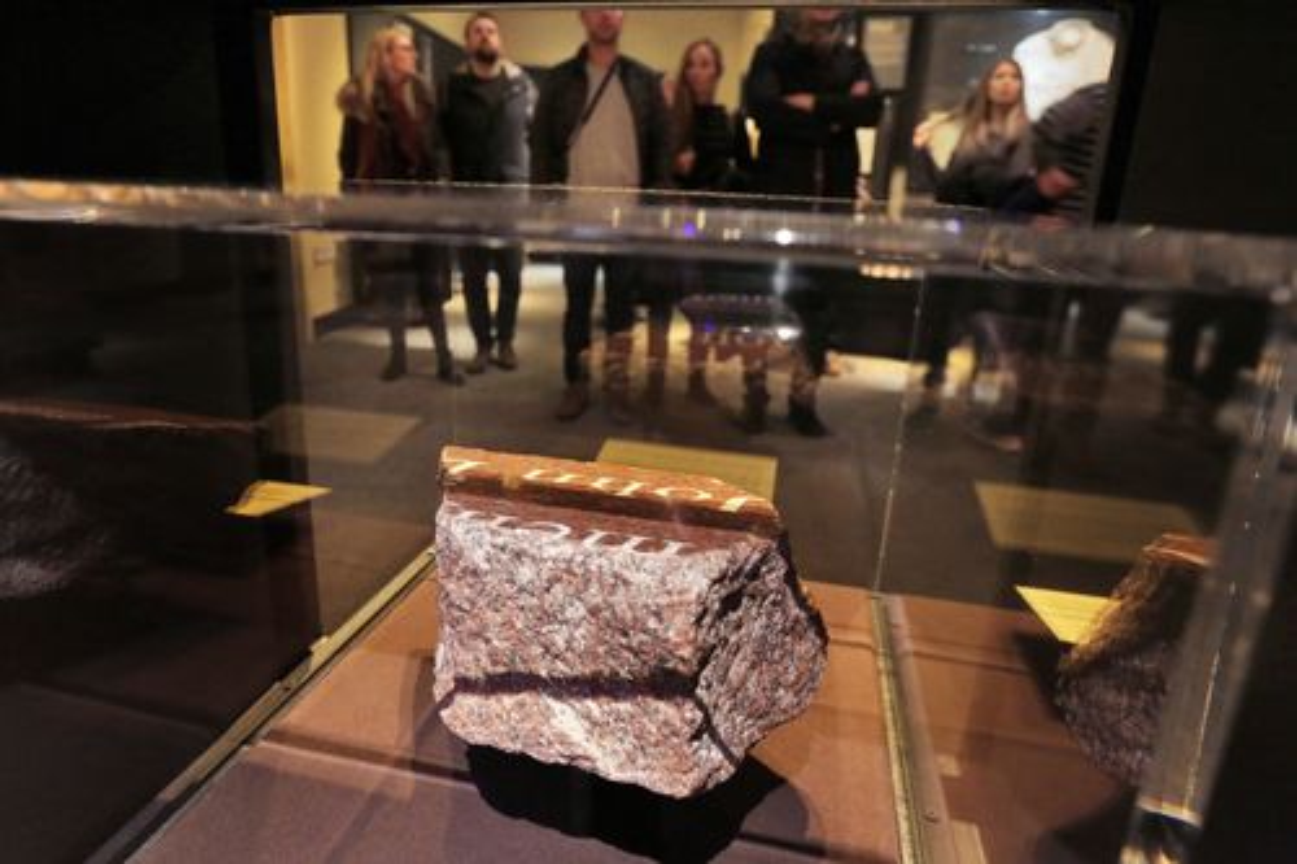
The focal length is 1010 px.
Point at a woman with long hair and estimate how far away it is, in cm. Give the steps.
Pixel: (395, 164)
Edges: (380, 29), (442, 380)
Span in the image = sqrt((442 - 380)^2 + (380 - 29)^2) = 356 px
True span ≈ 166.0 cm
Distance from the camera = focal length * true span / span in the image = 1010 * 166.0 / 356 = 471.0 cm
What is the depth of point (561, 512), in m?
3.297
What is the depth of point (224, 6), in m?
3.899
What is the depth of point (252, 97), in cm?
402.4
